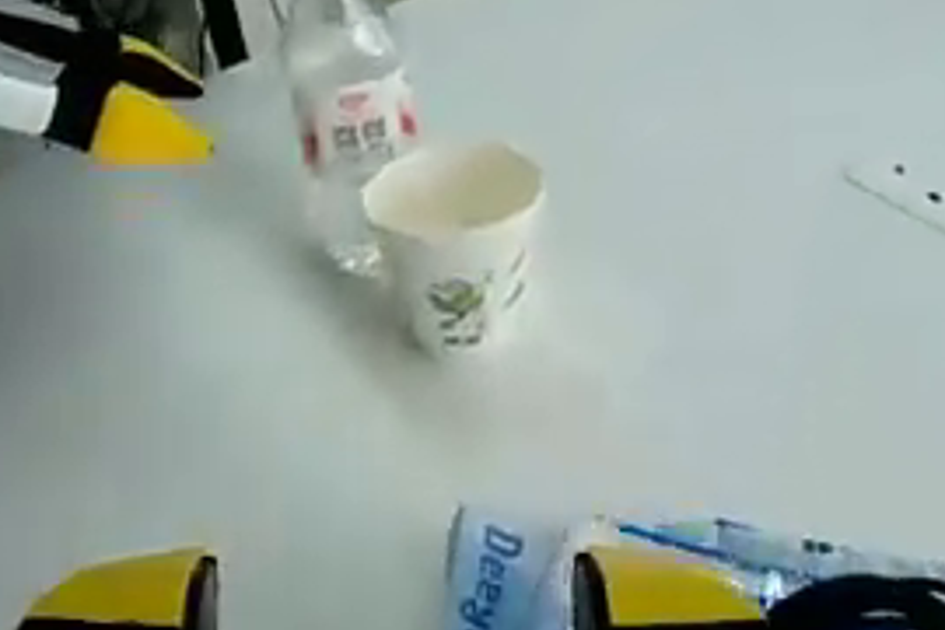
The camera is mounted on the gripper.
What would you say the width of the cup at pixel [453, 281] is?
Answer: Probably around 5.8 centimeters.
Between the cup at pixel [453, 281] and the power strip at pixel [911, 194], which is at greater depth?
Answer: Looks like the power strip.
Estimate the distance from the camera to the bottle at pixel [351, 99].
Answer: Around 31.6 centimeters.
wondering how long the cup at pixel [453, 281] is
Answer: 9.0 centimeters.
